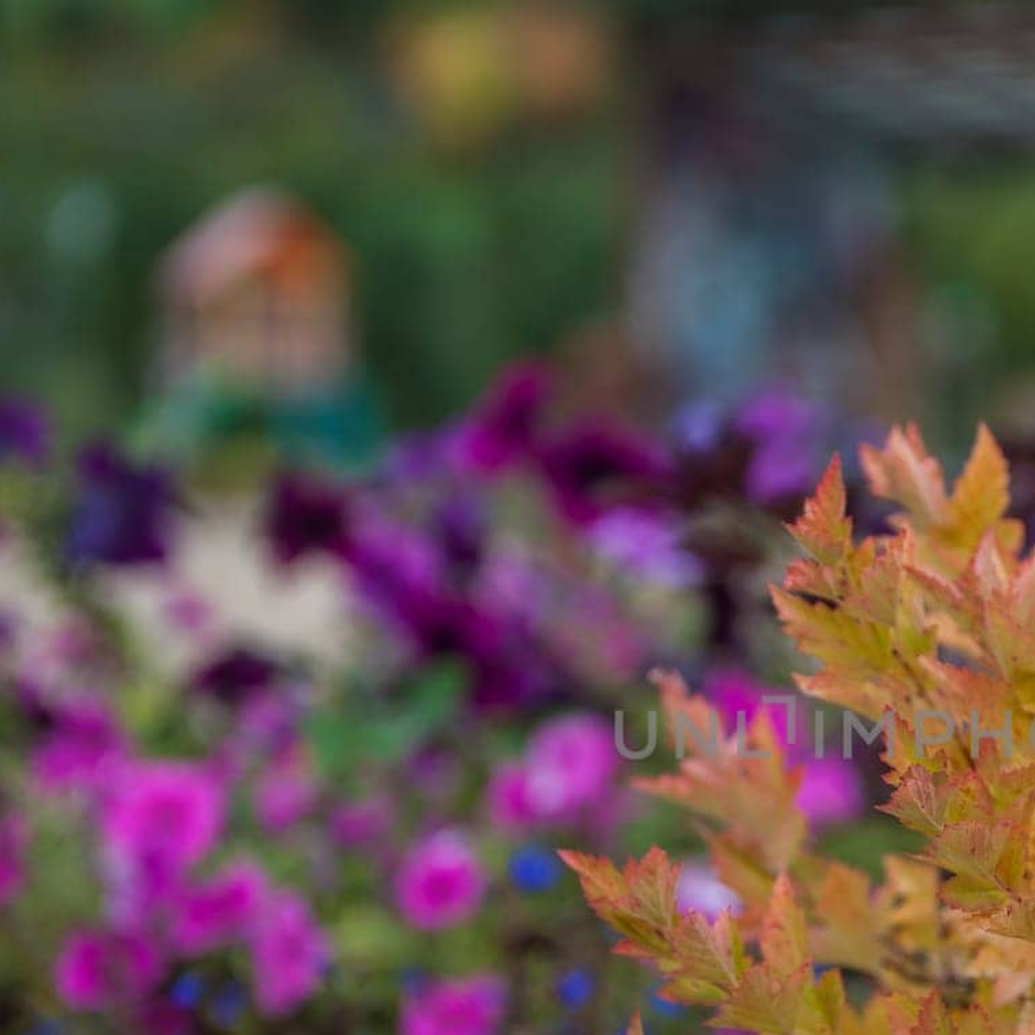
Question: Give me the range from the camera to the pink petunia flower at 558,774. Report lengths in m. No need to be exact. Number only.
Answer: 1.3

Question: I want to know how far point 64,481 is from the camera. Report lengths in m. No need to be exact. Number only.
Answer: 1.6

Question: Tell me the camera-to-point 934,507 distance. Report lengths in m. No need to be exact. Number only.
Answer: 0.8

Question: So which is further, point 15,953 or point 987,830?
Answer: point 15,953

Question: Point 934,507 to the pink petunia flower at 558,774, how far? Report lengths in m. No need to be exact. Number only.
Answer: 0.6

